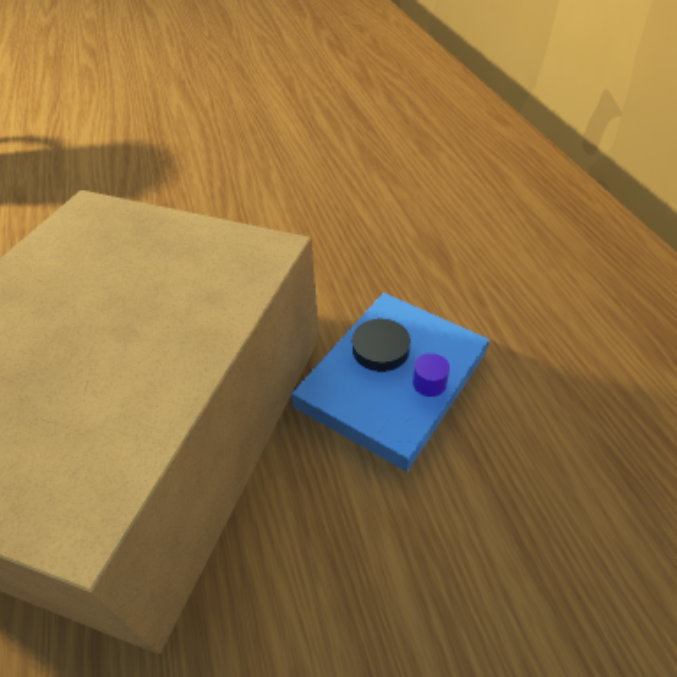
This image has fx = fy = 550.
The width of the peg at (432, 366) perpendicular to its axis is 21 millimeters.
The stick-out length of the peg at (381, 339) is 10 millimeters.
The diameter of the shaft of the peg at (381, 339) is 38 millimeters.
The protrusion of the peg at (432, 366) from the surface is 16 millimeters.
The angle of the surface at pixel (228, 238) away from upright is 90 deg.
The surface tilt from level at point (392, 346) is 0 deg.
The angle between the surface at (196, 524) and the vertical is 0 deg.
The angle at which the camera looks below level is 48 deg.
